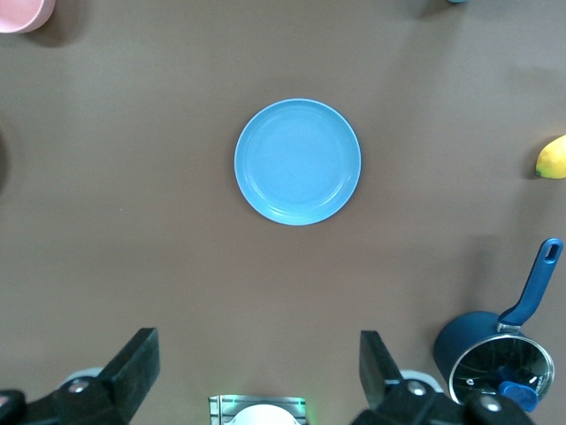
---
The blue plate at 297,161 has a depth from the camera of 55.4cm.
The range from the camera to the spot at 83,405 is 9.8cm.
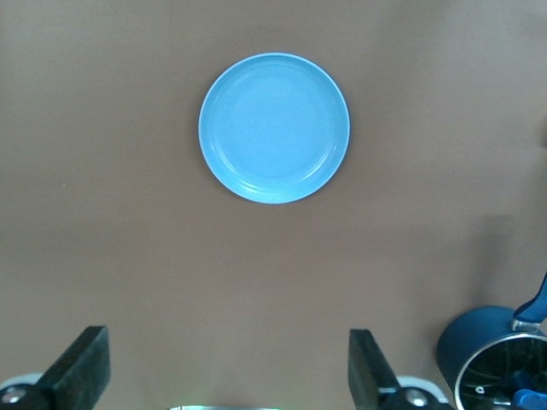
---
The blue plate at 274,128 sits 55.1cm from the camera.
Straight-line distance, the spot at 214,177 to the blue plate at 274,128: 11.0cm.
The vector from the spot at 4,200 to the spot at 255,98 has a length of 39.6cm.
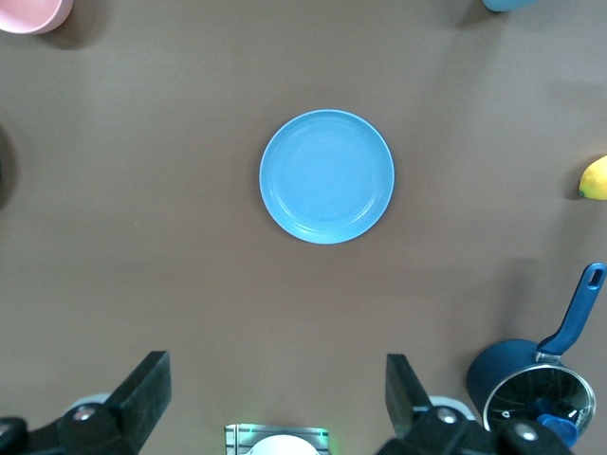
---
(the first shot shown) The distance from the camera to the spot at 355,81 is 52.5cm.
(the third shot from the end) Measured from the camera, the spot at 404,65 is 51.7cm away.
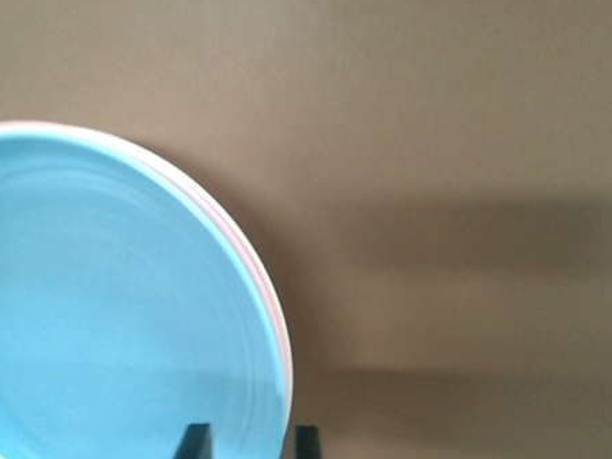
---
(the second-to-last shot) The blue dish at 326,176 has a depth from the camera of 55.8cm.
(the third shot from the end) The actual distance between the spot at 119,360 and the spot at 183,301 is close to 15.7cm.
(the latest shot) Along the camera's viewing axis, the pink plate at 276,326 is 19.0cm out.
